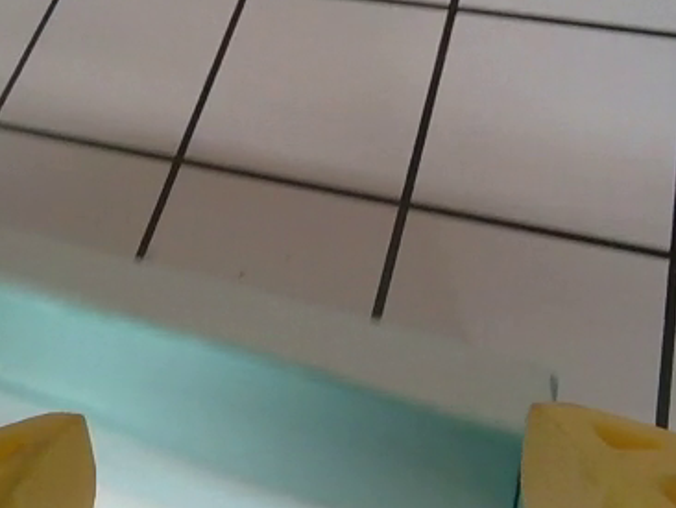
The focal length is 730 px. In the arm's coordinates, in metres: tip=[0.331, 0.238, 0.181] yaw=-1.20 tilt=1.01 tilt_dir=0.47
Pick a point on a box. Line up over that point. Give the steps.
Box: at (235, 375)
Spot straight below the gripper: (349, 501)
Gap right in the picture: about -0.020 m
Gap up in the picture: about 0.022 m
Picture right, in the arm's axes = (cos(yaw), sin(yaw)) = (cos(-1.20), sin(-1.20)) = (0.362, -0.932)
Picture up, in the arm's axes = (-sin(yaw), cos(yaw)) = (0.932, 0.362)
Move = gap right * picture right + gap up * picture up = -0.020 * (0.362, -0.932) + 0.022 * (0.932, 0.362) = (0.013, 0.027) m
New position = tip + move = (0.331, 0.238) + (0.013, 0.027) = (0.344, 0.265) m
Length of the move = sqrt(0.013^2 + 0.027^2) = 0.030 m
Already lined up (within 0.02 m)? 0.030 >= 0.02, so no
